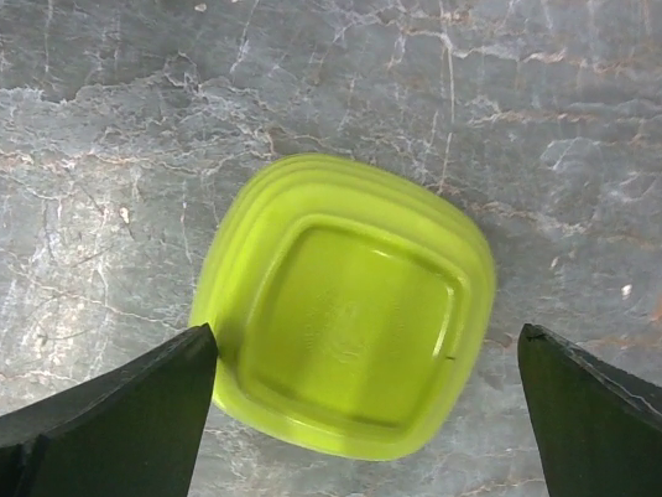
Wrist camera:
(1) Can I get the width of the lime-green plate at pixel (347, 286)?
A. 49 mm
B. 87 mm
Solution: B. 87 mm
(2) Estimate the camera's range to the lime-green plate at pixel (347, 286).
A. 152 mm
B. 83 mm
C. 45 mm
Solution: A. 152 mm
